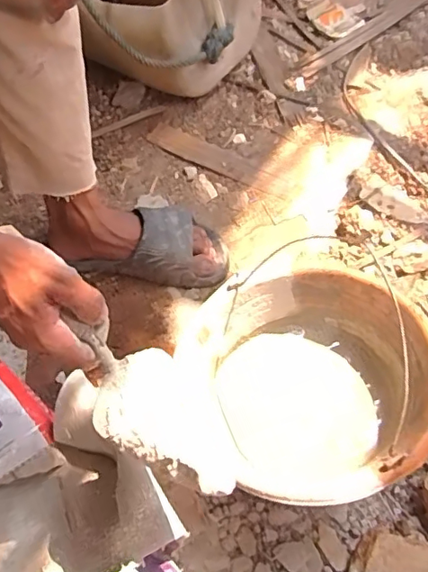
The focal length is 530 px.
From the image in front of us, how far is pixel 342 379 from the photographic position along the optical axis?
60.7 cm

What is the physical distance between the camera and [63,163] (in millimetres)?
634

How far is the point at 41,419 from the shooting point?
23.66 inches

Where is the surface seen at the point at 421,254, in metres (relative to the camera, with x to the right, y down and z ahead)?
(0.301, -0.047, 0.802)

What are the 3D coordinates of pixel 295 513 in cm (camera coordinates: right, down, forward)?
(8.9, 25.3, 60.8)

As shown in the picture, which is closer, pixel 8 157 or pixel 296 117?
pixel 8 157

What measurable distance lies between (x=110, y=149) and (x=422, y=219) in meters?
0.523

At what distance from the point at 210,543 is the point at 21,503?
8.52 inches

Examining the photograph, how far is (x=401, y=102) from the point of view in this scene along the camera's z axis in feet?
3.193

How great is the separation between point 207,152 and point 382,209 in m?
0.303

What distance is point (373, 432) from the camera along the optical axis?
0.569m

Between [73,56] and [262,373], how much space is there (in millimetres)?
405

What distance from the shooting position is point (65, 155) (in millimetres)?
628

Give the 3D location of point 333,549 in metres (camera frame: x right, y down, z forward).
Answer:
(0.126, 0.281, 0.588)

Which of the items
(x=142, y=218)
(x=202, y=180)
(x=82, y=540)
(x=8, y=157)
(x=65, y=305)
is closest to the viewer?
(x=65, y=305)

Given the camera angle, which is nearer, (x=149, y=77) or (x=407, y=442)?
(x=407, y=442)

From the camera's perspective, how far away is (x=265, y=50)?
1045 millimetres

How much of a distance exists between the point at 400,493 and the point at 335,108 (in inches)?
25.47

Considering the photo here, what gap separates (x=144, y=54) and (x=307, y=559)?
2.368ft

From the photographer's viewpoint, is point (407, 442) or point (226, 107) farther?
point (226, 107)

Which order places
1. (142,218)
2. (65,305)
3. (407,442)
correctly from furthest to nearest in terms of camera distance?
(142,218), (407,442), (65,305)

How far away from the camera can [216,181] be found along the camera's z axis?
0.877 m

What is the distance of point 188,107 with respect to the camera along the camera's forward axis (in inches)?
37.46
